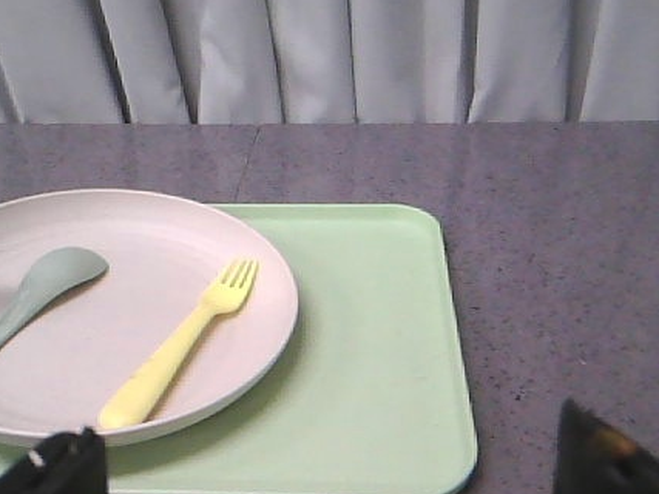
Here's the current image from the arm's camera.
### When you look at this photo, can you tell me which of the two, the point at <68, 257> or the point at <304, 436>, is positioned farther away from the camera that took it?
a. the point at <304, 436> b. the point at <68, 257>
b

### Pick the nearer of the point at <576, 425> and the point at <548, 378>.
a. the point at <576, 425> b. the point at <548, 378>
a

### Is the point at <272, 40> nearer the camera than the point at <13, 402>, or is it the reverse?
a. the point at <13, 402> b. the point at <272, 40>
a

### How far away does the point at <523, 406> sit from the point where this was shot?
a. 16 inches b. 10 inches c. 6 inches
a

